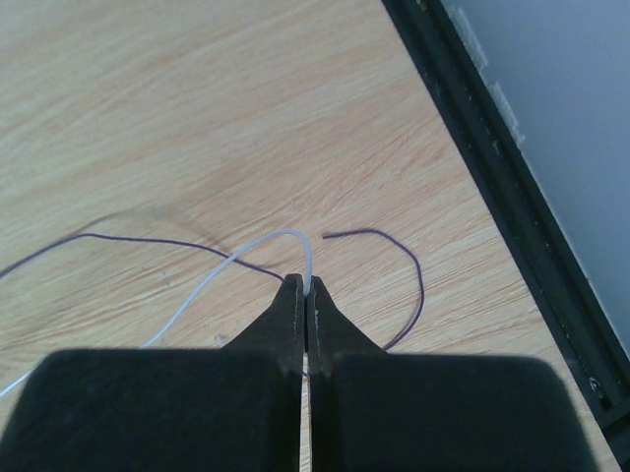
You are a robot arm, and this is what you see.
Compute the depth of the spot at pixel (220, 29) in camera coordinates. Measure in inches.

10.2

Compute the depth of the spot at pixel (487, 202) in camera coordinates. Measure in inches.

11.1

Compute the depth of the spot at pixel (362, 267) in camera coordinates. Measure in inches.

10.1

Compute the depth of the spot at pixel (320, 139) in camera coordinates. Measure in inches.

10.2

